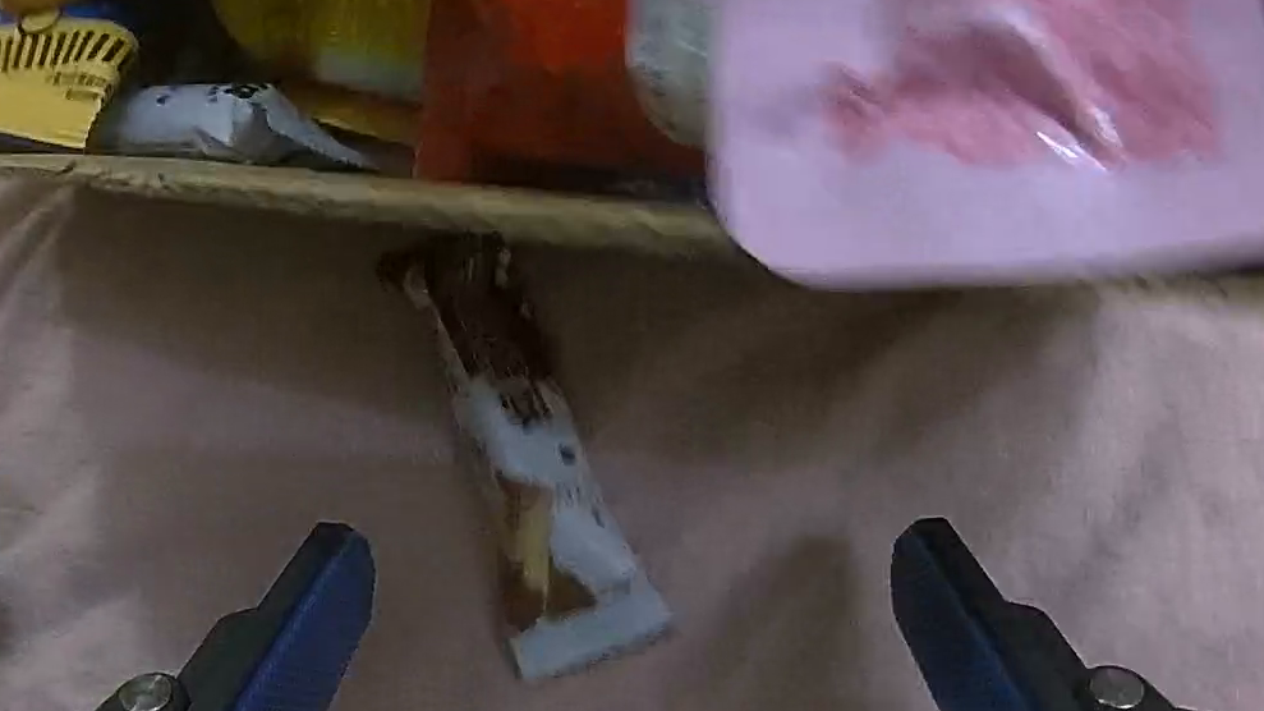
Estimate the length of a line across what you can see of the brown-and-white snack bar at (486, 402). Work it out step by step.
Physical span ≈ 9.1 cm
Opposite edges: (416, 244), (601, 662)
Span in pixels = sqrt((601 - 416)^2 + (662 - 244)^2) = 457 px
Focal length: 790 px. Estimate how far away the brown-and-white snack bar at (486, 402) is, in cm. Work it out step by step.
Depth = focal length * physical span / span in pixels = 790 * 9.1 / 457 = 15.7 cm
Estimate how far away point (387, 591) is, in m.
0.15
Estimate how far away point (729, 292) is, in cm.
15.7
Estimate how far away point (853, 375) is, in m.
0.15
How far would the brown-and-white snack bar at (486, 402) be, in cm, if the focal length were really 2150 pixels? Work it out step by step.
Depth = focal length * physical span / span in pixels = 2150 * 9.1 / 457 = 42.8 cm
